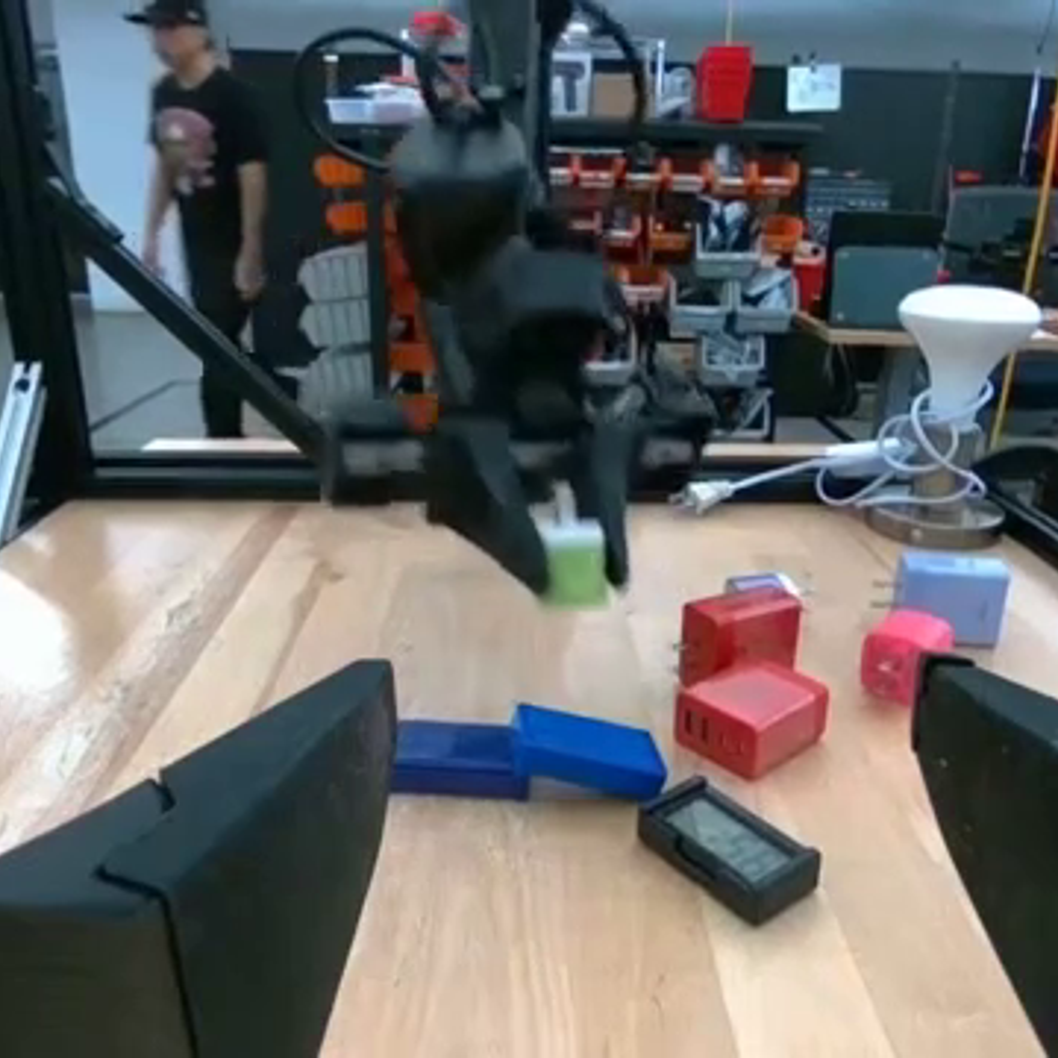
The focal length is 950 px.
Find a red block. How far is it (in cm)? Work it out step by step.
Location: (753, 709)
Opposite edges: (677, 720), (824, 720)
Span in pixels = 824 - 677 = 147 px
True span: about 6.7 cm
Depth = focal length * true span / span in pixels = 950 * 6.7 / 147 = 43.3 cm
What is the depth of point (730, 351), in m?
2.38
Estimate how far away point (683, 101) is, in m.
2.22
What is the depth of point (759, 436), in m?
2.43
